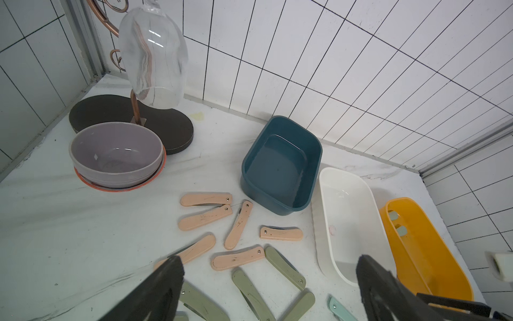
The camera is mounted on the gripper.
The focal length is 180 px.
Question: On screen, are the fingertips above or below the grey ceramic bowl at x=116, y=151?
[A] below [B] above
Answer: [A]

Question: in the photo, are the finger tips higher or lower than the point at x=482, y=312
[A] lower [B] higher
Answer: [B]

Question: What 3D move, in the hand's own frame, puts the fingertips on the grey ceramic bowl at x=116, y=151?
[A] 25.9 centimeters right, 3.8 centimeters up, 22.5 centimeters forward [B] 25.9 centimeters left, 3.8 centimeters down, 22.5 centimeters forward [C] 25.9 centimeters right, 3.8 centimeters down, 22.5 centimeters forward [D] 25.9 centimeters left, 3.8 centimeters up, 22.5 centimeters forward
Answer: [B]

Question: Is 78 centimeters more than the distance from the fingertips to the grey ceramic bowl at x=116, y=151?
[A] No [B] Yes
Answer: [B]

